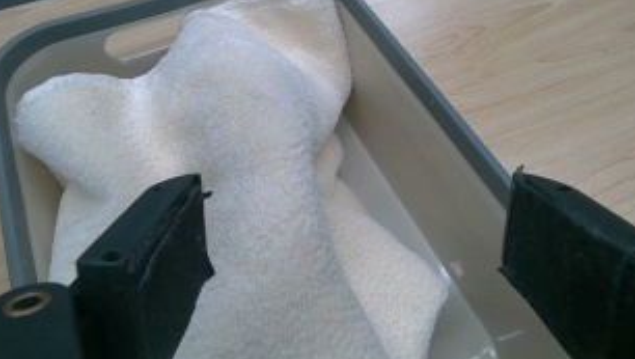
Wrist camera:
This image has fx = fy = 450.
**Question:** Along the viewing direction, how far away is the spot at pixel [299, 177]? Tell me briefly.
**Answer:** It's roughly 16.5 cm from the lens.

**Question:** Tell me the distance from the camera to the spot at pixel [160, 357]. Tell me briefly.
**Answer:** Depth: 7.3 cm.

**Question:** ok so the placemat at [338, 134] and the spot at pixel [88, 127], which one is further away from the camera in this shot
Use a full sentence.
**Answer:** I'd need a view that shows the placemat, and this one doesn't.

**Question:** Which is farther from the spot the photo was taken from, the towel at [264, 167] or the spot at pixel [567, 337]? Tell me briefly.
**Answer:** The towel at [264, 167] lies farther out.

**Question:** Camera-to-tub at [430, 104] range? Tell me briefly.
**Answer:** It's roughly 21.8 cm from the lens.

